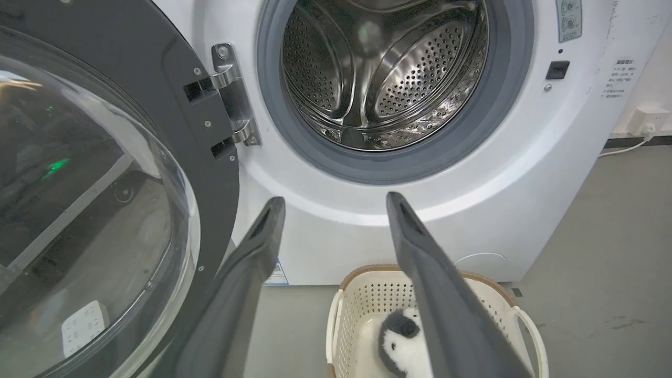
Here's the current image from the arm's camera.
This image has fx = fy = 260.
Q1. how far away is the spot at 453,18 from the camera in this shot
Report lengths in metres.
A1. 0.58 m

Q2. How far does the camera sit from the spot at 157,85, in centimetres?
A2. 24 cm

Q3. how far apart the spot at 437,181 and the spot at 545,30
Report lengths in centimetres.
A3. 23 cm

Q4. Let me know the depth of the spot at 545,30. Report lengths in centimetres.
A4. 28 cm

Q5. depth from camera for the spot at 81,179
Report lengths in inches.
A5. 9 in

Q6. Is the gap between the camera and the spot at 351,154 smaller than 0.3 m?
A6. No

